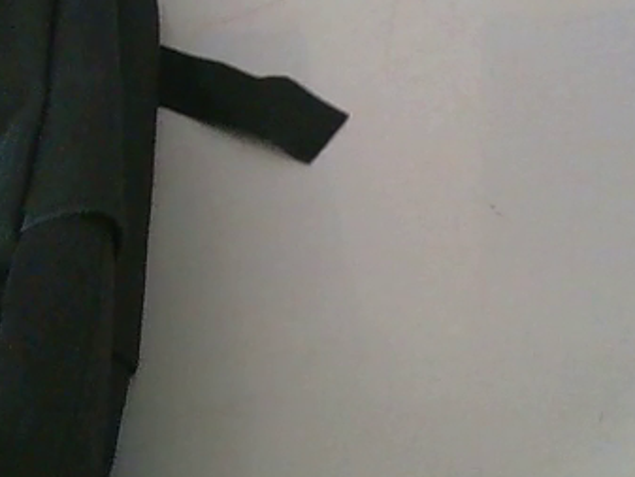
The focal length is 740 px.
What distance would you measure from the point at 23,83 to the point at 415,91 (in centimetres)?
12.9

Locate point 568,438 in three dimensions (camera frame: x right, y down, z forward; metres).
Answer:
(0.058, 0.046, 0.169)

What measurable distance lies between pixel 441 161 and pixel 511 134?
0.99 inches

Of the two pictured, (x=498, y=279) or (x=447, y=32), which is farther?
(x=447, y=32)

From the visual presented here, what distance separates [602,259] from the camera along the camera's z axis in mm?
199

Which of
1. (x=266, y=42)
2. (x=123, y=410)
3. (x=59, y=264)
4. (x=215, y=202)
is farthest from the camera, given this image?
(x=266, y=42)

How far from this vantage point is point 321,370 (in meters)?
0.190

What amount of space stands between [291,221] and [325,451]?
0.242ft

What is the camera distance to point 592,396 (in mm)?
175

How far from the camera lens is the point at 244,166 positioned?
0.791 feet

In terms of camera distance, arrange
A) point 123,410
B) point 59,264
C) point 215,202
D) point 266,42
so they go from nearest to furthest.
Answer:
point 59,264 < point 123,410 < point 215,202 < point 266,42

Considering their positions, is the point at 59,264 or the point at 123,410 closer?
the point at 59,264

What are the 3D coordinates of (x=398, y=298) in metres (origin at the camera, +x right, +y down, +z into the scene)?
(0.022, 0.016, 0.200)

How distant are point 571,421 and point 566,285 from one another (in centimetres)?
3.9

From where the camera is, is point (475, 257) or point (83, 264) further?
point (475, 257)

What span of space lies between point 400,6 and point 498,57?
2.01 inches

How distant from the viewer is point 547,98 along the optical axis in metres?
0.244

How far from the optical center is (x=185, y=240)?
225mm

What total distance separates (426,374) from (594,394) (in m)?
0.040

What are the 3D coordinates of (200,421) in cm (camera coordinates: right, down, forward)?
(-2.9, 4.5, 18.6)

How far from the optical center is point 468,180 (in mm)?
224

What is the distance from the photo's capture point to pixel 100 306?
0.517ft

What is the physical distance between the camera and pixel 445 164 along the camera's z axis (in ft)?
0.752
